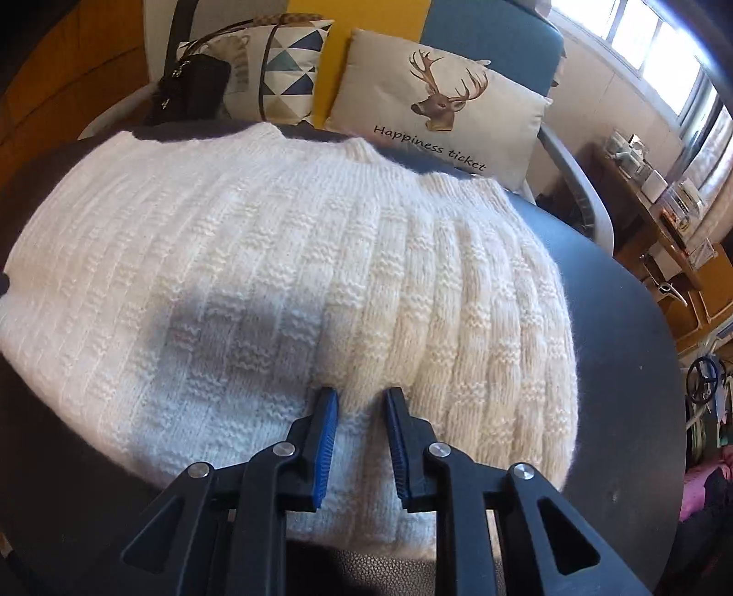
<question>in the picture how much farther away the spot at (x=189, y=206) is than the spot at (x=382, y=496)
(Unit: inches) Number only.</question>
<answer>1.8</answer>
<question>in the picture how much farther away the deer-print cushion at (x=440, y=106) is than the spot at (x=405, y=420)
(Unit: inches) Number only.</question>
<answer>14.7</answer>
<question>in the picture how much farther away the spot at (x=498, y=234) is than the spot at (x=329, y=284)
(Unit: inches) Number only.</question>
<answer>1.7</answer>
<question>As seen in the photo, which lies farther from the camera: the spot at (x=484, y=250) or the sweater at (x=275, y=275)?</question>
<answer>spot at (x=484, y=250)</answer>
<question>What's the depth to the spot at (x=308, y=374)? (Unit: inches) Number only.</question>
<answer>4.6</answer>
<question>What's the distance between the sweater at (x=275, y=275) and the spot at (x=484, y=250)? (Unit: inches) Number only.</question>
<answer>4.8</answer>
